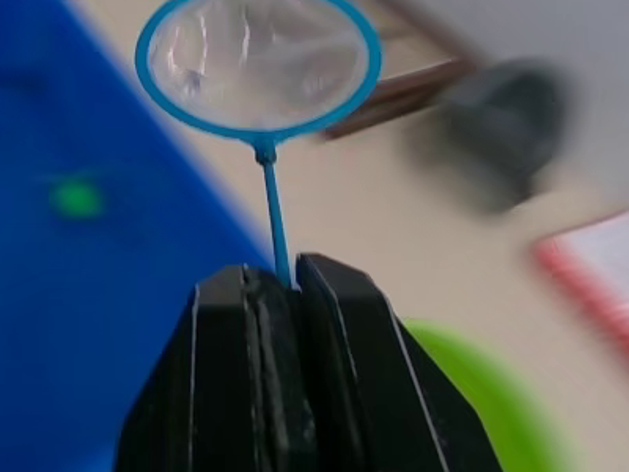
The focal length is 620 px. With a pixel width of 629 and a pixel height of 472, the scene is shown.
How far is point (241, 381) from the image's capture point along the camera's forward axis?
0.209 feet

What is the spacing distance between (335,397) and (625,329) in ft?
1.589

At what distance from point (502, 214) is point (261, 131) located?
0.420m

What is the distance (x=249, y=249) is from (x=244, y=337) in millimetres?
208

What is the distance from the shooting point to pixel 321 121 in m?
0.175

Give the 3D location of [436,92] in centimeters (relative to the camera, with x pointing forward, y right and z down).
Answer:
(61.9, 11.8, -14.2)

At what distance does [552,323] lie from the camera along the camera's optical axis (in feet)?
1.568

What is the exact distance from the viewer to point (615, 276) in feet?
1.713

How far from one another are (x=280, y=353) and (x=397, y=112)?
0.524 meters

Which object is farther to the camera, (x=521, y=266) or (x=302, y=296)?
(x=521, y=266)

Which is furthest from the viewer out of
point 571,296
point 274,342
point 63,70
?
point 571,296

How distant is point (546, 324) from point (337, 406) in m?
0.443

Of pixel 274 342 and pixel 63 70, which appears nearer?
pixel 274 342

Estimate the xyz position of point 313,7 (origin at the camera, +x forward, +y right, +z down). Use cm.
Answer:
(19.0, 0.0, -7.1)

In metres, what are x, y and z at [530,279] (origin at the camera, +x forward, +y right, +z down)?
(0.506, 0.169, 0.034)

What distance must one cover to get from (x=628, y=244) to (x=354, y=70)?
46.8cm

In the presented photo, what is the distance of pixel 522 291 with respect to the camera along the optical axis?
49.0 cm

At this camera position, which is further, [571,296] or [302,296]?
[571,296]

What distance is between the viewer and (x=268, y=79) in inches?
7.06

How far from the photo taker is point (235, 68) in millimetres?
181

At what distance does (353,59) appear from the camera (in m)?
0.183

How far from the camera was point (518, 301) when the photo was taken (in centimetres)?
48.0

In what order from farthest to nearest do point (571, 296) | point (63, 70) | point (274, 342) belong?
point (571, 296), point (63, 70), point (274, 342)
